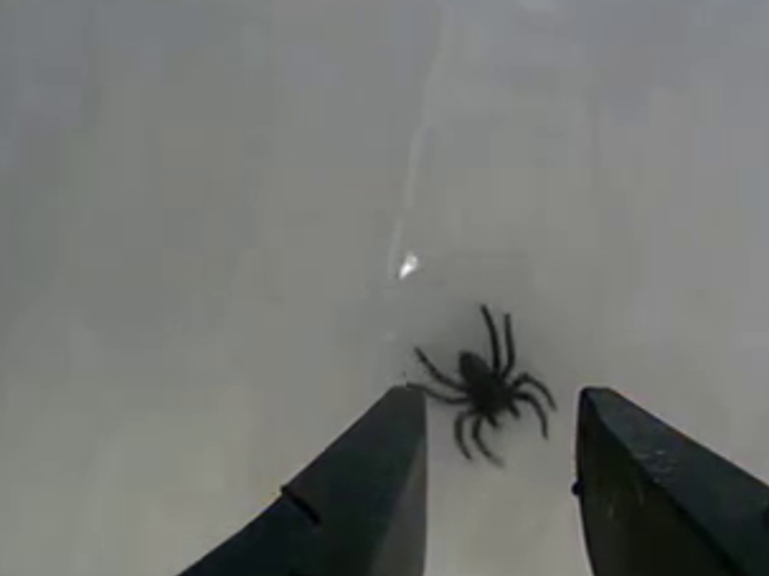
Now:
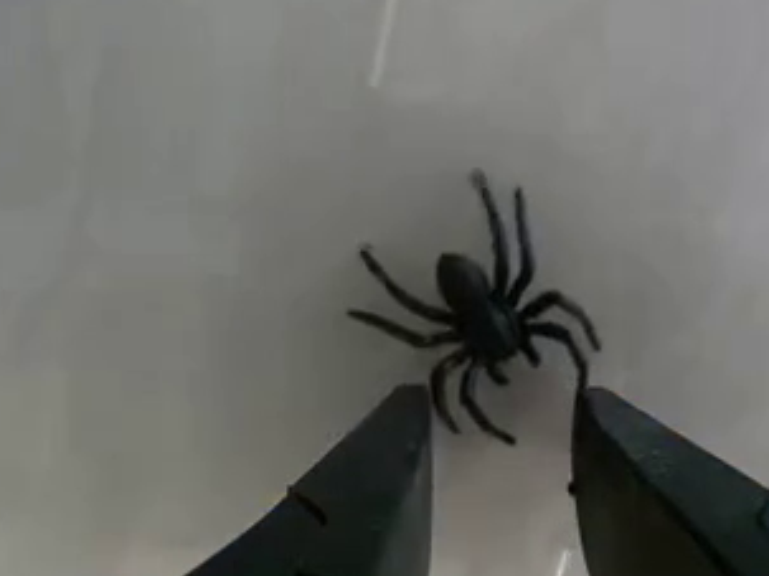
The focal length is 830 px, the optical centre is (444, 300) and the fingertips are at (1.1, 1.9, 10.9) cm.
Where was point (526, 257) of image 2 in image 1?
[510, 353]
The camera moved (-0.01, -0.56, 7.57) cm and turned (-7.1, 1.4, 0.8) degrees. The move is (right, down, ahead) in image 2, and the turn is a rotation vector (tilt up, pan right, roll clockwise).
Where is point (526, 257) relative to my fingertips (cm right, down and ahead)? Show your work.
Match in image 1: (510, 353)
Lens distortion: small
With the camera's turn undone = (510, 353) rotated by (7.1, -1.4, -0.8) degrees = (490, 249)
Parallax in x = 490 - 526 = -36 px
Pixels from centre = 490 - 444 = 46 px
Depth = (focal length * move right - pixels from centre * move ahead) / parallax = (830 * (-0.01) - 46 * 7.57) / (-36) = (-8.3 - 348.22) / (-36) = -356.52 / (-36) = 9.9 cm
Right of the camera = (x - centre x) * depth / focal length = (526 - 444) * 9.9 / 830 = 1.0 cm
Down from the camera = (y - centre y) * depth / focal length = (257 - 300) * 9.9 / 830 = -0.5 cm
Offset = (right, down, depth) - fingertips = (1.0, -0.5, 9.9) - (1.1, 1.9, 10.9) = (-0.1, -2.4, -1.0) cm
Between the fingers? no
